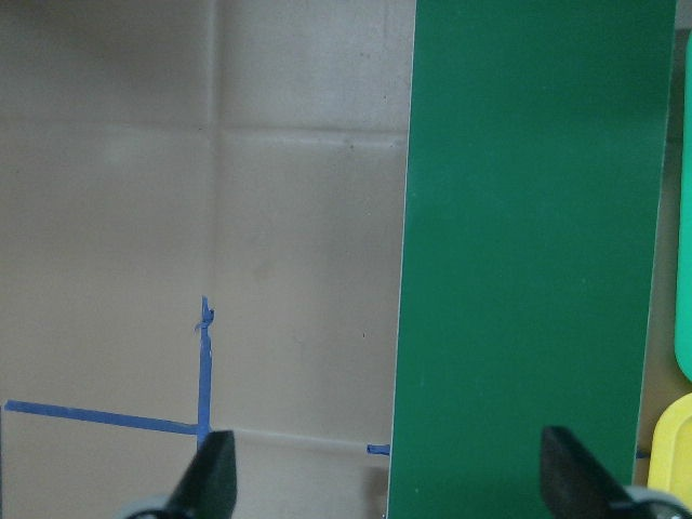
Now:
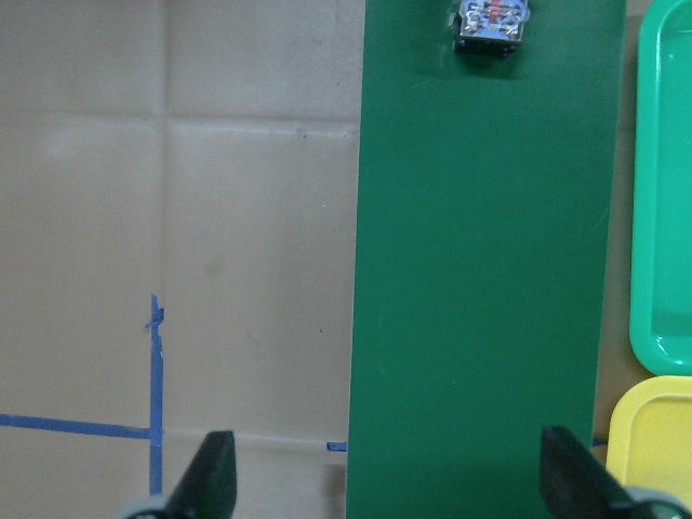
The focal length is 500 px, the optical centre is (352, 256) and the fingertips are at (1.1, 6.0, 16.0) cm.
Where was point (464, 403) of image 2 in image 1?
[506, 411]
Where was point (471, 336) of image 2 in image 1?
[514, 345]
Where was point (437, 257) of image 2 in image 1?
[482, 265]
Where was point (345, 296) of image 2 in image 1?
[388, 302]
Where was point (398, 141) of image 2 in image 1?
[446, 150]
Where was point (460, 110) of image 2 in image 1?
[507, 121]
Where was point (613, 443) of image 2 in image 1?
[656, 459]
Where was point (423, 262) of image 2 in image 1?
[468, 269]
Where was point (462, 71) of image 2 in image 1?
[510, 83]
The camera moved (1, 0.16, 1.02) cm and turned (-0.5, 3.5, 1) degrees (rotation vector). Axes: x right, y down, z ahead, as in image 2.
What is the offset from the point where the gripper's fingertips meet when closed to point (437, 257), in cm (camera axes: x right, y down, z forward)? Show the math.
Same point in image 1: (482, 265)
Lens distortion: small
With the camera's turn undone = (482, 265) rotated by (0.5, -3.5, -1) degrees = (450, 259)
Shift in x = 450 - 437 = 13 px
Pixels from centre = 450 - 352 = 98 px
Depth = (focal length * move right - pixels from centre * move ahead) / shift = (500 * 1 - 98 * 1.02) / 13 = (500 - 99.96) / 13 = 400.04 / 13 = 30.8 cm
Right of the camera = (x - centre x) * depth / focal length = (437 - 352) * 30.8 / 500 = 5.2 cm
Down from the camera = (y - centre y) * depth / focal length = (257 - 256) * 30.8 / 500 = 0.1 cm
Offset = (right, down, depth) - fingertips = (5.2, 0.1, 30.8) - (1.1, 6.0, 16.0) = (4.1, -5.9, 14.8) cm
Between the fingers? no
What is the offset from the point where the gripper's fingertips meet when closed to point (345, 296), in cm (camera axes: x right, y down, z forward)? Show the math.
Same point in image 1: (388, 302)
Lens distortion: small
With the camera's turn undone = (388, 302) rotated by (0.5, -3.5, -1) degrees = (358, 297)
Shift in x = 358 - 345 = 13 px
Pixels from centre = 358 - 352 = 6 px
Depth = (focal length * move right - pixels from centre * move ahead) / shift = (500 * 1 - 6 * 1.02) / 13 = (500 - 6.12) / 13 = 493.88 / 13 = 38.0 cm
Right of the camera = (x - centre x) * depth / focal length = (345 - 352) * 38.0 / 500 = -0.5 cm
Down from the camera = (y - centre y) * depth / focal length = (296 - 256) * 38.0 / 500 = 3.0 cm
Offset = (right, down, depth) - fingertips = (-0.5, 3.0, 38.0) - (1.1, 6.0, 16.0) = (-1.6, -3.0, 22.0) cm
Between the fingers? no
